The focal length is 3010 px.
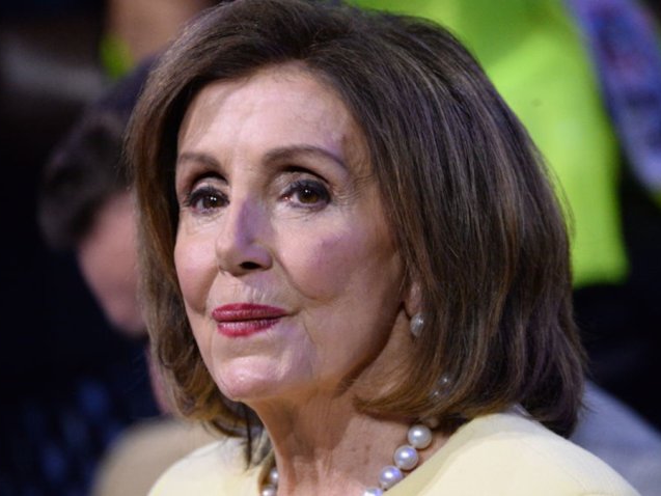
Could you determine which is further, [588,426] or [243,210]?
[588,426]

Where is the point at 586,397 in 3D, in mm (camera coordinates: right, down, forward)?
(325, 190, 3823)

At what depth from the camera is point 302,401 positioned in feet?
10.6

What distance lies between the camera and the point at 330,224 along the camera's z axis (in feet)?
10.1

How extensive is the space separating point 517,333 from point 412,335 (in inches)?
4.4

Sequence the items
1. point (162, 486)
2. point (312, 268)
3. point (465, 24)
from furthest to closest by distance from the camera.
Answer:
point (465, 24) > point (162, 486) > point (312, 268)

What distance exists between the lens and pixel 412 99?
10.2 ft

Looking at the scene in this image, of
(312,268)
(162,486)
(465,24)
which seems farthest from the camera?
(465,24)

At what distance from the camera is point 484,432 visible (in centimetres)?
307

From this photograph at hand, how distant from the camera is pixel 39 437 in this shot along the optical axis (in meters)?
6.73

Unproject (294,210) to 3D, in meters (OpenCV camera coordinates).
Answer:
(-0.04, -0.04, 3.11)

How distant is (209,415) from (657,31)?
208cm

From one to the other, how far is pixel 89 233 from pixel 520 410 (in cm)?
254

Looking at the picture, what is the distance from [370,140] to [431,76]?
0.12 m

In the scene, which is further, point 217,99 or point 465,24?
point 465,24

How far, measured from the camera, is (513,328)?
10.5ft

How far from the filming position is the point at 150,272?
11.8 feet

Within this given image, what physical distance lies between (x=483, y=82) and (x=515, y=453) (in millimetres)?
464

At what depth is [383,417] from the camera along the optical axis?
127 inches

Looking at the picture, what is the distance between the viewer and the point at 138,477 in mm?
5570

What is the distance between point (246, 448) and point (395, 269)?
23.0 inches

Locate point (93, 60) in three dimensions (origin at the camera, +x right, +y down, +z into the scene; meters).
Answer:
(-0.52, -0.41, 6.62)
